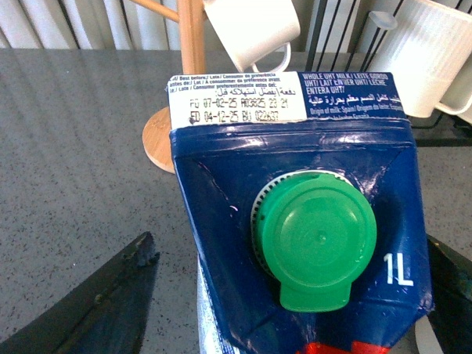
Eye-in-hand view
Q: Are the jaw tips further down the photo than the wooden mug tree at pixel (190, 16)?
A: Yes.
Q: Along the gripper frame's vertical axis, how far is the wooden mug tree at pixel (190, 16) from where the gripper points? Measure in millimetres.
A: 51 mm up.
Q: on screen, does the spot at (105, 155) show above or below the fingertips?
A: Above.
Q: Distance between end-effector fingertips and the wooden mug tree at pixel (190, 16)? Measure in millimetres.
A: 227 mm.
